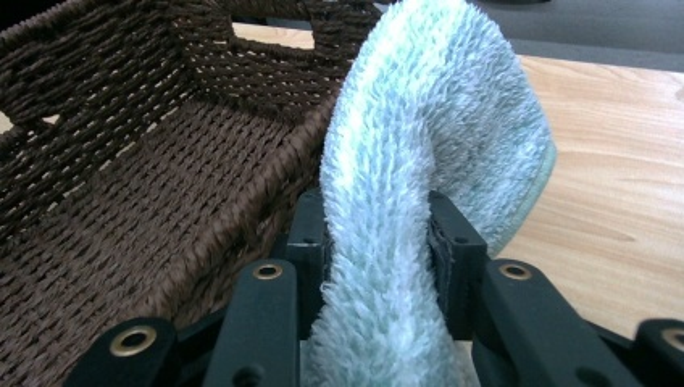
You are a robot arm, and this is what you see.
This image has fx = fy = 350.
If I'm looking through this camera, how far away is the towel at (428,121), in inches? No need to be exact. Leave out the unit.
4
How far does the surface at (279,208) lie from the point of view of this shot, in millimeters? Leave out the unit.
151
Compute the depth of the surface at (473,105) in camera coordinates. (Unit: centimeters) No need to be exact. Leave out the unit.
10
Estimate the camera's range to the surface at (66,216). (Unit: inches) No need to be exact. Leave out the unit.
11
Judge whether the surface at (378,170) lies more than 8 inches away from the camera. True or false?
False
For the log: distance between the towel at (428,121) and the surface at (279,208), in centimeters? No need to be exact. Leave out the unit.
8
